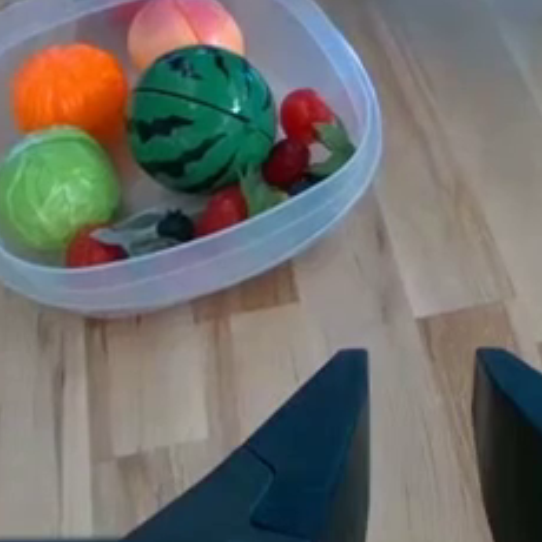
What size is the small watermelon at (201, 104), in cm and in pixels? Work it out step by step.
True span ≈ 5.8 cm
Edges: (201, 45), (201, 192)
Apparent span = 192 - 45 = 147 px
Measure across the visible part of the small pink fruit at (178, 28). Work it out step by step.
True span ≈ 4.7 cm
Edges: (128, 38), (233, 18)
Apparent span = sqrt((233 - 128)^2 + (38 - 18)^2) = 107 px
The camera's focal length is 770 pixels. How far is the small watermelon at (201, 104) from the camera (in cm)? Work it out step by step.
Distance from the camera = focal length * true span / apparent span = 770 * 5.8 / 147 = 30.4 cm
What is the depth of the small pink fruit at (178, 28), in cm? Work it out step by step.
Distance from the camera = focal length * true span / apparent span = 770 * 4.7 / 107 = 33.8 cm
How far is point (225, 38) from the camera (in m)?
0.335
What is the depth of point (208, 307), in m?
0.317
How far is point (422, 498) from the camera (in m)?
0.273
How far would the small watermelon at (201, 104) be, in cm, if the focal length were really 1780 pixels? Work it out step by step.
Distance from the camera = focal length * true span / apparent span = 1780 * 5.8 / 147 = 70.2 cm
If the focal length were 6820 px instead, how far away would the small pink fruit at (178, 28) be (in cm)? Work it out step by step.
Distance from the camera = focal length * true span / apparent span = 6820 * 4.7 / 107 = 299.6 cm
